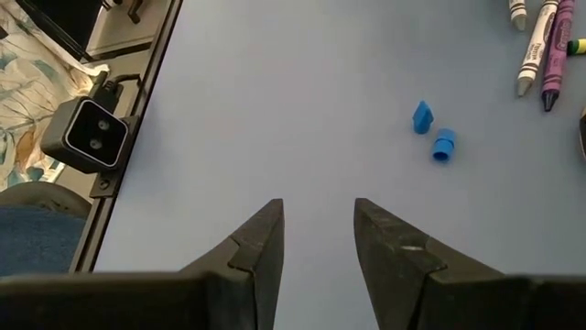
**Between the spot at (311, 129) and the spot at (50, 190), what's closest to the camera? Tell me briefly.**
Should be the spot at (311, 129).

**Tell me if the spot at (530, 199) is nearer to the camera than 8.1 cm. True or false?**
false

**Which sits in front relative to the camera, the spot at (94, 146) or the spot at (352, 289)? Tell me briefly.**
Looks like the spot at (352, 289).

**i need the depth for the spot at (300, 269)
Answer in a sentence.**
I'd estimate 17.9 cm.

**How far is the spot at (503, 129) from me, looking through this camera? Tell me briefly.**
About 18.3 cm from the camera.

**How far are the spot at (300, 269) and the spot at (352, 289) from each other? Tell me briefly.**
~3.2 cm

